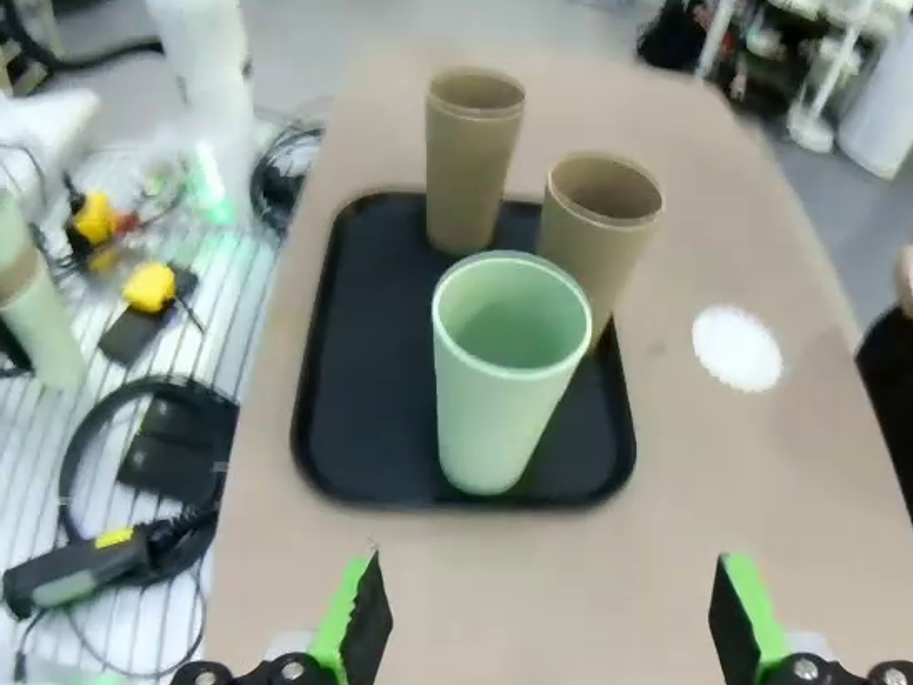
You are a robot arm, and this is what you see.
<question>Would you say the mint green cup is wider than 0.1 m?
1: No
2: Yes</question>
<answer>1</answer>
<question>What's the distance to the black tray from the camera position?
1: 0.256 m
2: 0.452 m</question>
<answer>2</answer>
<question>The mint green cup at (512, 319) from the black tray at (364, 419), distance?
1: 0.217 m
2: 0.154 m</question>
<answer>2</answer>
